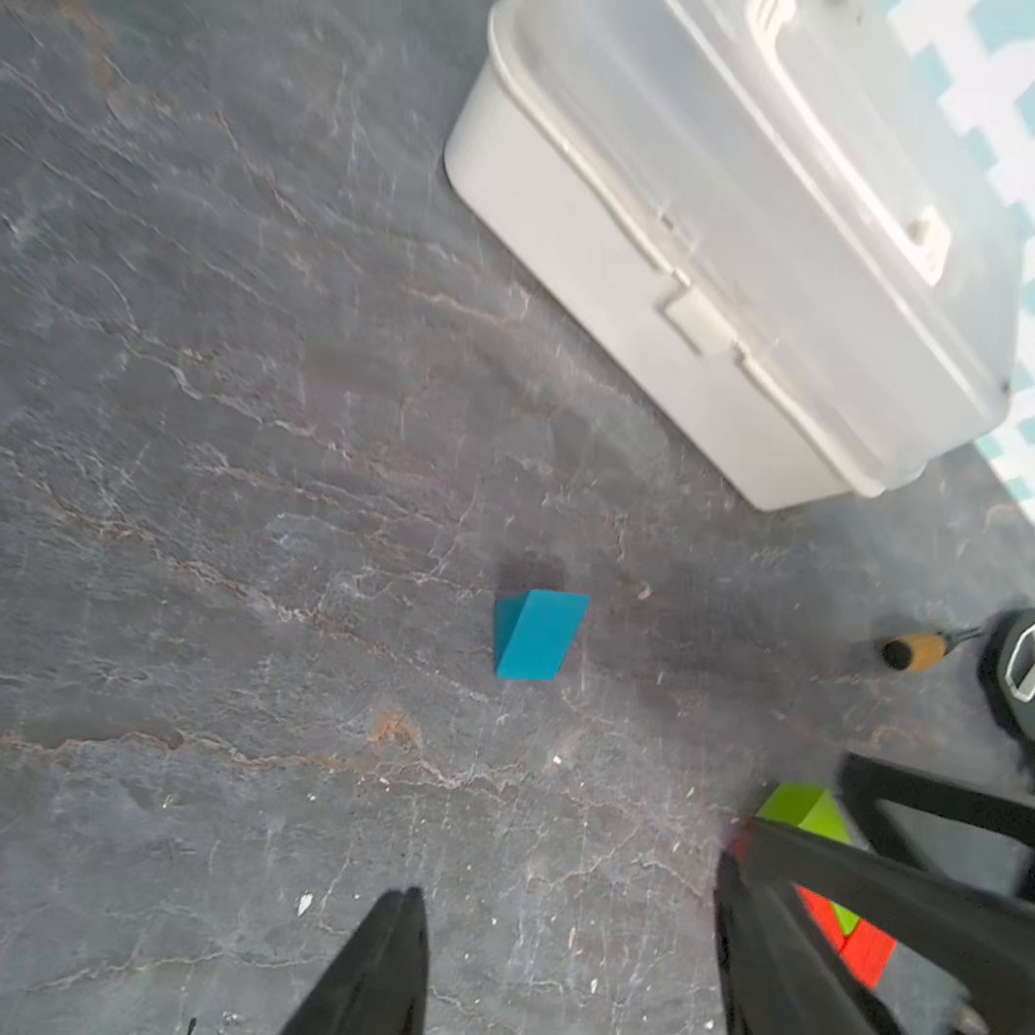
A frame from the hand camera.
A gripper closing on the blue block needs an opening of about 1.3 inches.
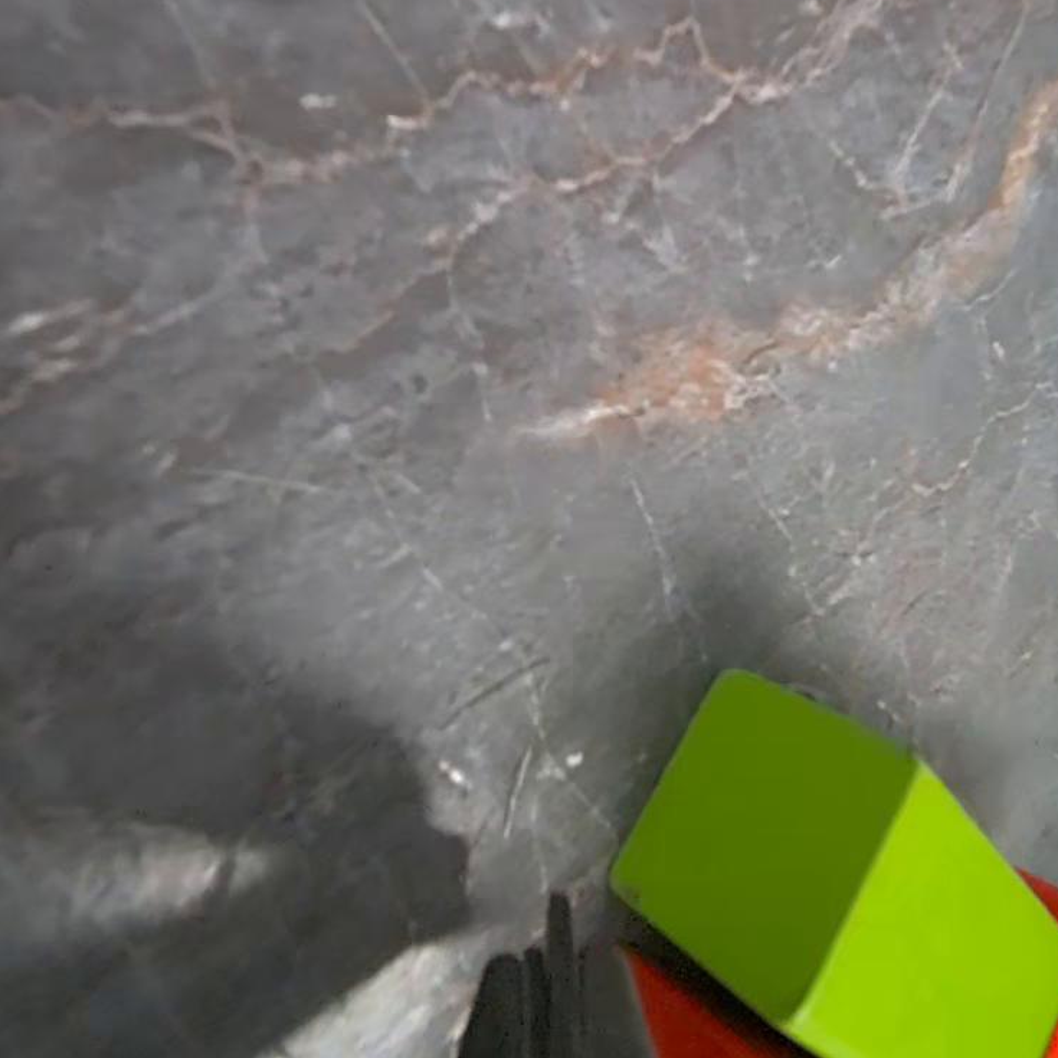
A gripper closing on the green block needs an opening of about 1.2 inches.
